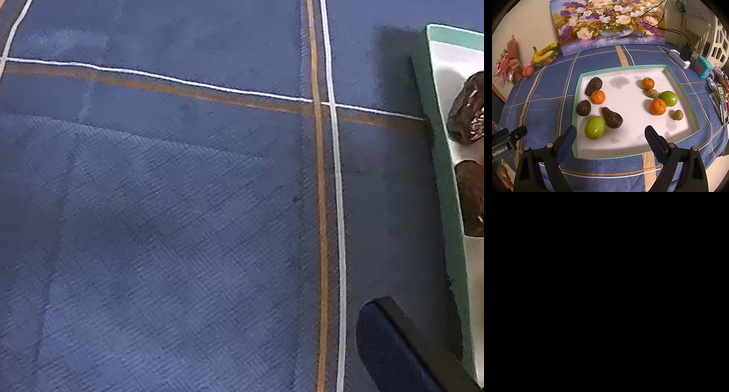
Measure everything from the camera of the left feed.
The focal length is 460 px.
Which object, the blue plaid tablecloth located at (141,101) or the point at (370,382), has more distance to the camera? The blue plaid tablecloth located at (141,101) is farther.
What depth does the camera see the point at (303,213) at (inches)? 9.2 in, roughly.
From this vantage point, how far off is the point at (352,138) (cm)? About 25.6 cm.
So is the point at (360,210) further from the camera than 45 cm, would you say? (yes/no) no
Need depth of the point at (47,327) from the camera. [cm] The camera is 19.2 cm from the point at (47,327).
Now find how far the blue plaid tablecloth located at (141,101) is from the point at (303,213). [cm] About 10.8 cm apart.
